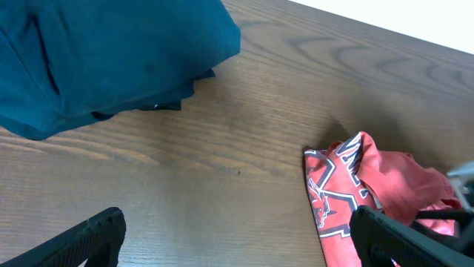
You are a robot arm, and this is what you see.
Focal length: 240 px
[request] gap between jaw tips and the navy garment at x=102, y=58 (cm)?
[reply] The navy garment at x=102, y=58 is 22.0 cm away.
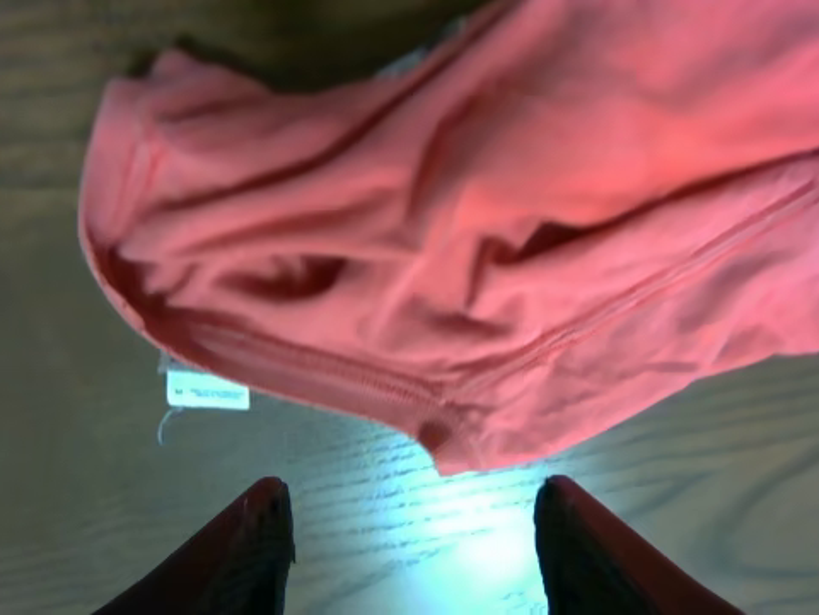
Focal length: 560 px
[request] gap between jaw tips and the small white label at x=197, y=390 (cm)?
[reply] The small white label at x=197, y=390 is 15.7 cm away.
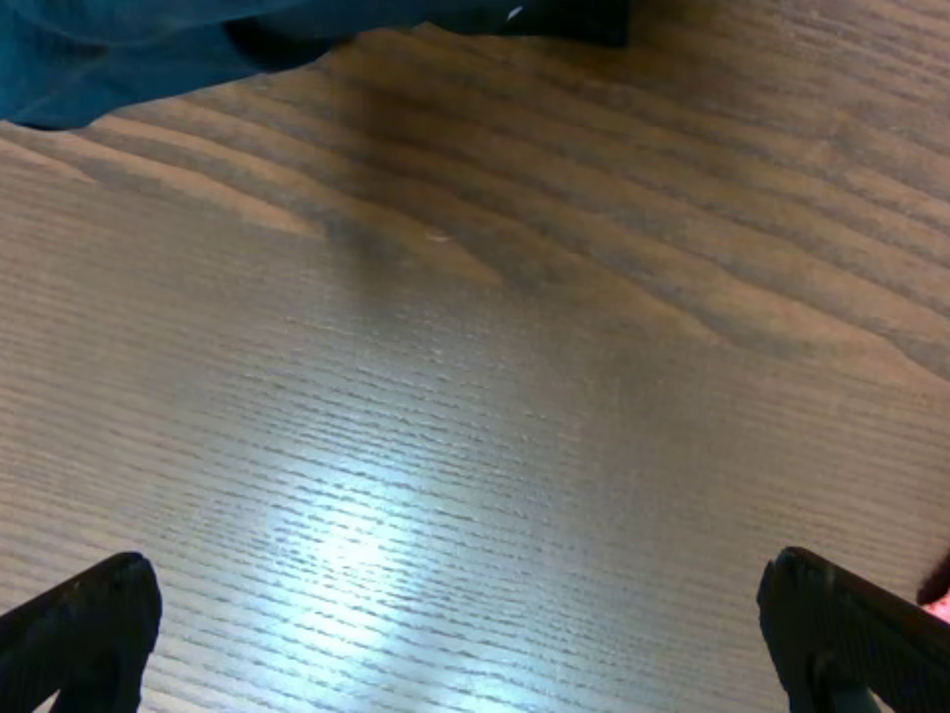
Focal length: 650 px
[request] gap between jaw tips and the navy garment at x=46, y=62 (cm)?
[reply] The navy garment at x=46, y=62 is 10.6 cm away.
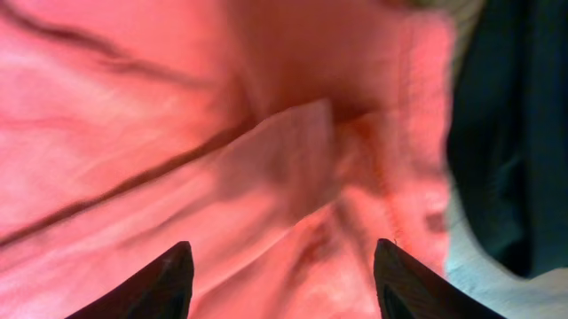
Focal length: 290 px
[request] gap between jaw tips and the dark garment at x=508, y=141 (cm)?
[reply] The dark garment at x=508, y=141 is 10.3 cm away.
